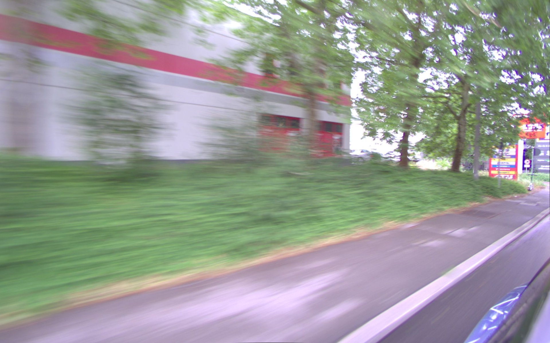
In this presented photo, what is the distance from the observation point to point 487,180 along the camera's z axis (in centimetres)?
1428

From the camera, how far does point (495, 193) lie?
541 inches

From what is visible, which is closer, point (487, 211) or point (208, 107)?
point (487, 211)

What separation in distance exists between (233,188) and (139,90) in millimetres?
2665

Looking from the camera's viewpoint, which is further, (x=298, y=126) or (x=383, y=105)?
(x=298, y=126)

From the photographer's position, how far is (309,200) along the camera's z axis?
5487mm

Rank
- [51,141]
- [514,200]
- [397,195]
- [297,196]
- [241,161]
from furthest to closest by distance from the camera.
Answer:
[514,200], [51,141], [397,195], [241,161], [297,196]

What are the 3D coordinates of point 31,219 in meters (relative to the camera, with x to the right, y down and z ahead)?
(-2.52, 0.52, 2.99)

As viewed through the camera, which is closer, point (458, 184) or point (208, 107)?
point (458, 184)

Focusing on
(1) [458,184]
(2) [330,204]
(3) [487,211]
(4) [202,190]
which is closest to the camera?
(4) [202,190]

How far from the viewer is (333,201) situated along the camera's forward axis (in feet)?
19.9

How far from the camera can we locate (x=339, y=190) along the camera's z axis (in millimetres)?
6367

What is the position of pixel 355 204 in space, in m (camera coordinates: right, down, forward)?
(1.89, 0.80, 6.43)

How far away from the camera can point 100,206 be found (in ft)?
13.8

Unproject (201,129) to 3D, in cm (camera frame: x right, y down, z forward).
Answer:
(-335, -179, 1365)

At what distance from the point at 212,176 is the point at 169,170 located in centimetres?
147

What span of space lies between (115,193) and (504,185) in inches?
726

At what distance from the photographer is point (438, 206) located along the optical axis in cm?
872

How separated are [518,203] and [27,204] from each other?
50.0ft

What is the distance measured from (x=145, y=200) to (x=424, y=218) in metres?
6.81

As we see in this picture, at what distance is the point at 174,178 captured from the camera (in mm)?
5357

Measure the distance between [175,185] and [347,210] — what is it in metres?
3.57

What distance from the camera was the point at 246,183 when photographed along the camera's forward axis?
4.58 m
